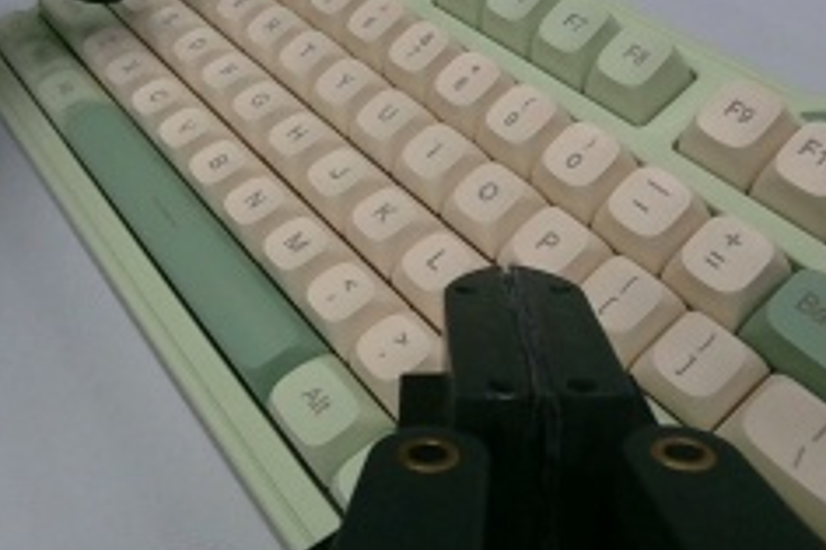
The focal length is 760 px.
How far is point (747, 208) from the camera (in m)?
0.150
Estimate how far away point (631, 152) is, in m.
0.164
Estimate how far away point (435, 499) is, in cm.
6.4
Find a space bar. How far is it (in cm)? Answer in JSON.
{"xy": [253, 324], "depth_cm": 16.1}
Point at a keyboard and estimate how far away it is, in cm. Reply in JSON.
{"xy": [362, 113], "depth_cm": 18.6}
